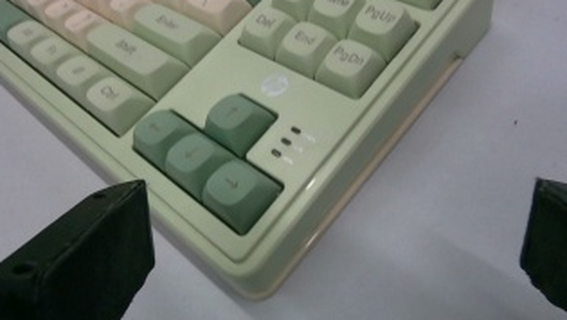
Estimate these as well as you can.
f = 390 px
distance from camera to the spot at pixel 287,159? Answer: About 12.3 cm.
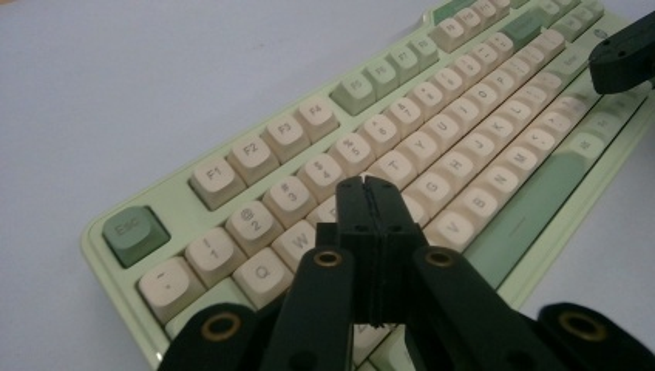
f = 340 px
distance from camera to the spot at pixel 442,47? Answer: About 21.2 cm.
